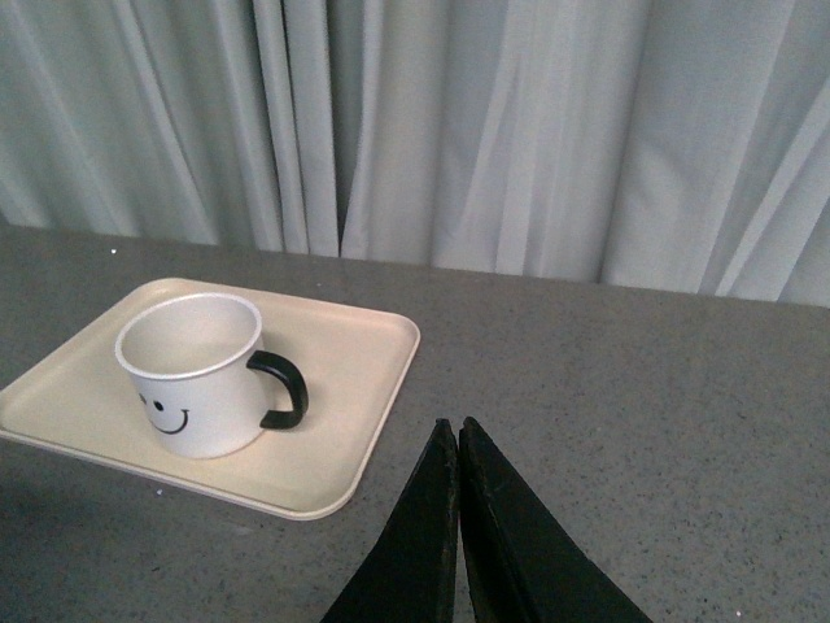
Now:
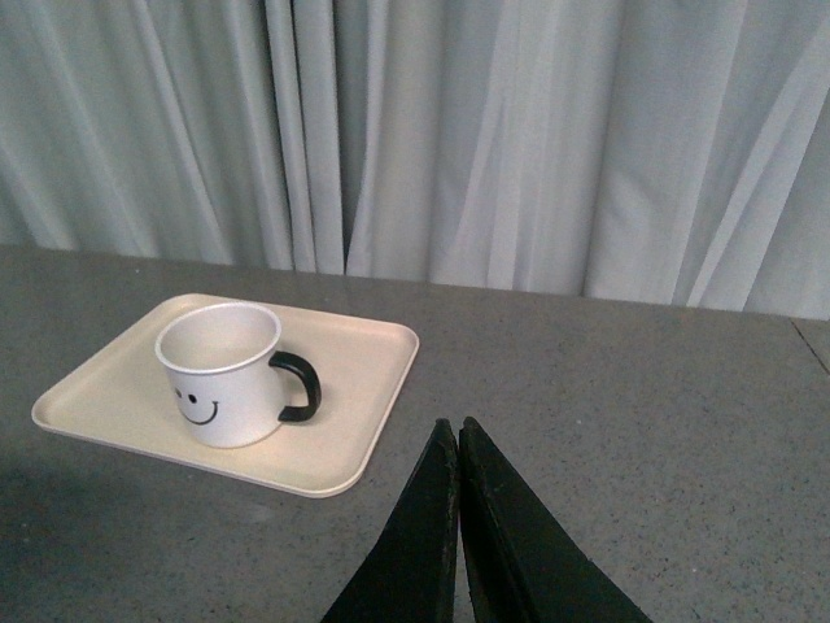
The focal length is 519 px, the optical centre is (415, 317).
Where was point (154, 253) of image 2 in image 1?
[133, 232]
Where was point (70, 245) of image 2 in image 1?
[43, 223]
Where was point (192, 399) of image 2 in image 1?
[158, 406]
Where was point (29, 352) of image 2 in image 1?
out of view
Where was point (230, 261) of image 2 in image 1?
[215, 240]
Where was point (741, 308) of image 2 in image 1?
[776, 298]
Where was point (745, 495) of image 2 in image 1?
[792, 520]
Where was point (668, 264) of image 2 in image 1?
[698, 249]
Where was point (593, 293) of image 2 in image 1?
[612, 279]
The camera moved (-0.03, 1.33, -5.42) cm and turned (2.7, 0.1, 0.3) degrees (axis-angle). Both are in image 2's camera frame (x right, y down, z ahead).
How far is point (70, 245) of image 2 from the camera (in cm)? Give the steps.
Same point in image 1: (43, 223)
Lens distortion: small
Without the rotation = (43, 223) rotated by (-2.7, -0.1, -0.3) degrees = (44, 250)
Parallax in x = 44 - 70 = -26 px
Pixels from centre = 44 - 415 = -371 px
Depth = (focal length · move right - pixels from centre · move ahead) / parallax = (519 · (-0.03) - (-371) · (-5.42)) / (-26) = (-15.57 - 2010.82) / (-26) = -2026.39 / (-26) = 77.9 cm
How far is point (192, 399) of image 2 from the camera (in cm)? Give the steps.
Same point in image 1: (158, 406)
Lens distortion: small
Without the rotation = (158, 406) rotated by (-2.7, -0.1, -0.3) degrees = (155, 433)
Parallax in x = 155 - 192 = -37 px
Pixels from centre = 155 - 415 = -260 px
Depth = (focal length · move right - pixels from centre · move ahead) / parallax = (519 · (-0.03) - (-260) · (-5.42)) / (-37) = (-15.57 - 1409.2) / (-37) = -1424.77 / (-37) = 38.5 cm
